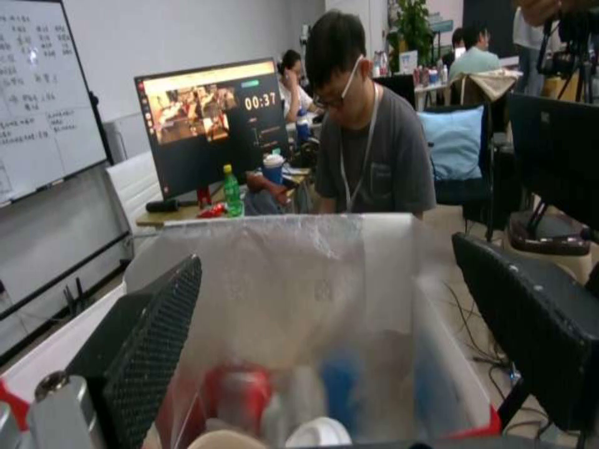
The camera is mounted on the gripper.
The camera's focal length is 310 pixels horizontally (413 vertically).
- How far is the spot at (53, 139) from me, looking through this camera? Measure in cm. Just the number.
= 201
- What is the distance between the spot at (53, 139) and the spot at (475, 252), measured point to point? Measure in cm. Just the number.
= 259
- Give the 3D distance separating the spot at (166, 299) and the spot at (48, 68). Measure in cm. Just the number.
= 257
